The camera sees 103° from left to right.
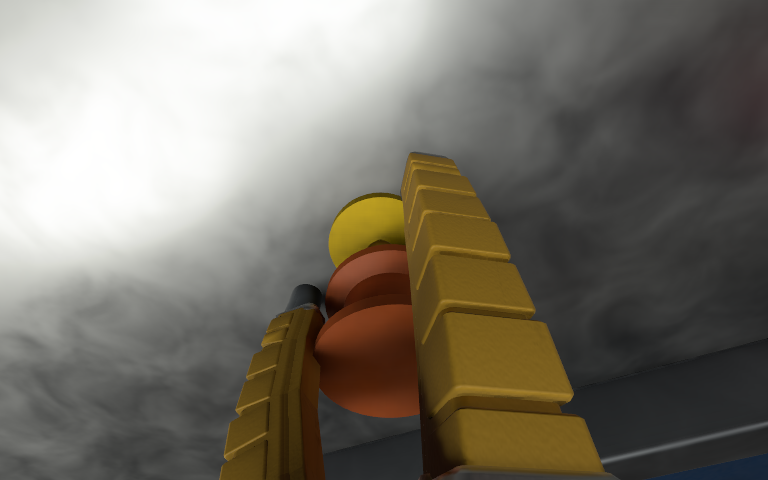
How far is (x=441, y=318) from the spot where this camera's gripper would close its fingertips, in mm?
92

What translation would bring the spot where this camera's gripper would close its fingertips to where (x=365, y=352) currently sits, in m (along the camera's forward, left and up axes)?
(-0.018, 0.014, -0.023)

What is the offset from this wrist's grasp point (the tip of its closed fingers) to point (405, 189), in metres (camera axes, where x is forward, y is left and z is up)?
(-0.037, 0.000, 0.039)

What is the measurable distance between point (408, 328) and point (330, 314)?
0.194ft

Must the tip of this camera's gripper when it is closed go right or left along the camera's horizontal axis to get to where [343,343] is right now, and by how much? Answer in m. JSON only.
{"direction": "left", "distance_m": 0.023}

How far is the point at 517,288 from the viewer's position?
0.054m

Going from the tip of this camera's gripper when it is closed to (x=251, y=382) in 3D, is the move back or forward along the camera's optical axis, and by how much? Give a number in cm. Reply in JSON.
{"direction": "back", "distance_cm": 3.0}

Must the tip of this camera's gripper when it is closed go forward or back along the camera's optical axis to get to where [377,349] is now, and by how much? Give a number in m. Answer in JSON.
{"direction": "back", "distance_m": 0.018}

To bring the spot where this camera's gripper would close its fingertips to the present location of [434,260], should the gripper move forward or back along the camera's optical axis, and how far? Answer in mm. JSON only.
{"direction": "back", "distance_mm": 82}

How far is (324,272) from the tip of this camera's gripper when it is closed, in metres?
0.070

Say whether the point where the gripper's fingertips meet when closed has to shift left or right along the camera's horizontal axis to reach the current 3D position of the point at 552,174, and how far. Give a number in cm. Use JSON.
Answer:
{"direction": "right", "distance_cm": 8.7}

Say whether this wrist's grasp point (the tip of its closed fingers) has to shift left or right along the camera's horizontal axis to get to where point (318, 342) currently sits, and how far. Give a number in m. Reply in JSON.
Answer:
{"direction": "left", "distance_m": 0.032}

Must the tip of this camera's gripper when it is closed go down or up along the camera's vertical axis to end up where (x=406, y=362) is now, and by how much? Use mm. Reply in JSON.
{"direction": "down", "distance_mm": 28}

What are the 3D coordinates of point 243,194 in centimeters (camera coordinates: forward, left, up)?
(16.8, 7.8, 2.5)

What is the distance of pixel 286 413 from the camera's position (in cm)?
9.4

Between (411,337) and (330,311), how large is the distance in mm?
57

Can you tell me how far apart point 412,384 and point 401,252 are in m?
0.058

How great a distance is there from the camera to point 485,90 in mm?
148

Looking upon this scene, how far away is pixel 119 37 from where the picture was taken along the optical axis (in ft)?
0.440

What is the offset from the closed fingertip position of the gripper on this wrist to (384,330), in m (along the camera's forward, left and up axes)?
(-0.023, 0.007, -0.012)
